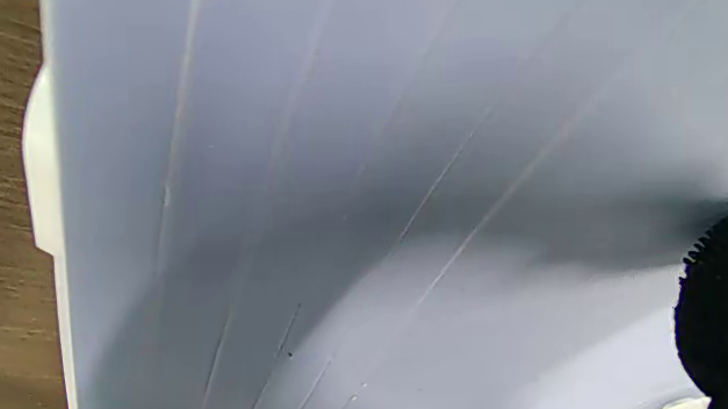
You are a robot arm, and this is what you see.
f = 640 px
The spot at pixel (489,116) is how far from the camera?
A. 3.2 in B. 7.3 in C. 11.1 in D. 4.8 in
A
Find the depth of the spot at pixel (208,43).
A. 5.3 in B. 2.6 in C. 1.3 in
B
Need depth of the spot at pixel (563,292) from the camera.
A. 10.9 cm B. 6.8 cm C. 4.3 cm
A
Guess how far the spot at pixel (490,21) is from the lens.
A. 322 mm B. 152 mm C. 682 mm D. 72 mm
D
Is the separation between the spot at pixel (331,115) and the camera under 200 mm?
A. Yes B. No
A
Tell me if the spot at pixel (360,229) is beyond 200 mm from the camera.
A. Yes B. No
B
